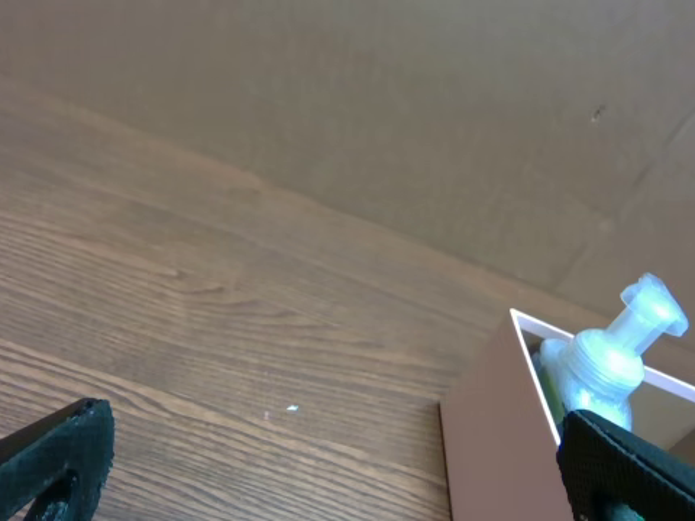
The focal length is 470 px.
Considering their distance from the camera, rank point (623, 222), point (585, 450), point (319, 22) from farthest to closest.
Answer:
point (623, 222), point (319, 22), point (585, 450)

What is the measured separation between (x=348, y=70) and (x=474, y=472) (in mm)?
432

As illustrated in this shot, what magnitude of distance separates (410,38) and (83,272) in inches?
15.96

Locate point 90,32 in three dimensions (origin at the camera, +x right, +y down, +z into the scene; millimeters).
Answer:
(-290, -258, 519)

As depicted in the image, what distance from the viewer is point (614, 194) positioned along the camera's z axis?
604 millimetres

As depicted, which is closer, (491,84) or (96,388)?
(96,388)

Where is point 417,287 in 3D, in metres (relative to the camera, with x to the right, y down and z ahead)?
(0.078, 0.030, 0.532)

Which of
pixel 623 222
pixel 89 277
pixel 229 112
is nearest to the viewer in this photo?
pixel 89 277

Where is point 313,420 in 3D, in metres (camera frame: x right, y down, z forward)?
(-0.023, 0.107, 0.314)

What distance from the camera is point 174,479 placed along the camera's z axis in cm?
24.2

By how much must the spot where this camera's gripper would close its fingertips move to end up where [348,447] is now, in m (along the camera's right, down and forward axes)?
(0.004, 0.089, 0.212)

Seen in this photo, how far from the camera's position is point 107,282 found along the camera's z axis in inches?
13.36

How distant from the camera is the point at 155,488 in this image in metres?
0.235

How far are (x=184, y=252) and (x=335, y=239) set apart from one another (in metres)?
0.189

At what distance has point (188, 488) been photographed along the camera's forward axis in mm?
242

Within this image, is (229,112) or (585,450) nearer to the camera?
(585,450)

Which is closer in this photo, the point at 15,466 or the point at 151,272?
the point at 15,466

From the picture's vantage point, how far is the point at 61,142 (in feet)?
1.549

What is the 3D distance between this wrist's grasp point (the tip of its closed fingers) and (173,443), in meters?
0.201

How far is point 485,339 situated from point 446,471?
0.642ft

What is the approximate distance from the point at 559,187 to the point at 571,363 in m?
0.374

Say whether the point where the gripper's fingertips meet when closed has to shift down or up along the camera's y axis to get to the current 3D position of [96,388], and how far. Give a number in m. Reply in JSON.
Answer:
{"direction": "down", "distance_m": 0.040}

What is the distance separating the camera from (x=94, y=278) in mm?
338

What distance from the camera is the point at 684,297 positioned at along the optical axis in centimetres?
68.0

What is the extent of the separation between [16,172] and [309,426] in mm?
336

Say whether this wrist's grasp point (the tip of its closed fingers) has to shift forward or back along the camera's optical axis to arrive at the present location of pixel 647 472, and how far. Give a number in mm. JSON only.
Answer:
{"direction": "back", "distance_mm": 25}

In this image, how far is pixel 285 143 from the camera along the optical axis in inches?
22.80
